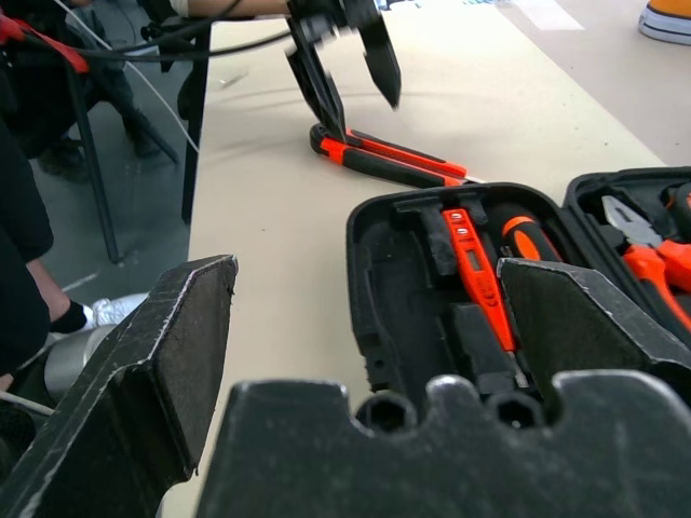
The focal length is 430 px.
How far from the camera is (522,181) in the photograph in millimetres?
341

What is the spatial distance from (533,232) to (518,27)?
42.7 cm

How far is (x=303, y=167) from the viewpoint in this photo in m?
0.36

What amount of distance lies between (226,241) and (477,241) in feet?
0.56

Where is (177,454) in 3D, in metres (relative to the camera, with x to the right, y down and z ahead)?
(-0.026, 0.031, 0.066)

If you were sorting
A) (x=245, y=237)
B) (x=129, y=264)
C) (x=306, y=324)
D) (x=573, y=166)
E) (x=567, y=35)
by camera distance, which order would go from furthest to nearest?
(x=129, y=264) → (x=567, y=35) → (x=573, y=166) → (x=245, y=237) → (x=306, y=324)

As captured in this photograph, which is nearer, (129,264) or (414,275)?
(414,275)

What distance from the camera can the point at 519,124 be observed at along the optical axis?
1.301ft

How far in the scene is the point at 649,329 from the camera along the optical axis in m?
0.06

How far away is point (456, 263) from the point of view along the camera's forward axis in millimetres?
259

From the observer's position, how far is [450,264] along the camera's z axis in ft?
0.85

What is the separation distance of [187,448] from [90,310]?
1096 mm

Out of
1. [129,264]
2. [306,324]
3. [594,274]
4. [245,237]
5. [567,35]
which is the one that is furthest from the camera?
[129,264]

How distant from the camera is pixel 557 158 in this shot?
361 mm

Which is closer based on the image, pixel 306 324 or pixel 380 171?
pixel 306 324

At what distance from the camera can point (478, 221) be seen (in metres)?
0.28

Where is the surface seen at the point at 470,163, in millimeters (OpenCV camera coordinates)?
(106, -76, 357)

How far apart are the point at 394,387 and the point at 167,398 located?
15.2 centimetres

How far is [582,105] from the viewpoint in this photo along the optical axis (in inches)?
16.64

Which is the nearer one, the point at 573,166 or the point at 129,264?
the point at 573,166

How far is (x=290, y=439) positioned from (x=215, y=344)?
4.4 centimetres

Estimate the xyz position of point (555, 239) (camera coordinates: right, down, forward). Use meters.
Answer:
(0.133, -0.010, 0.268)

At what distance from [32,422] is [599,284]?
1.242 feet
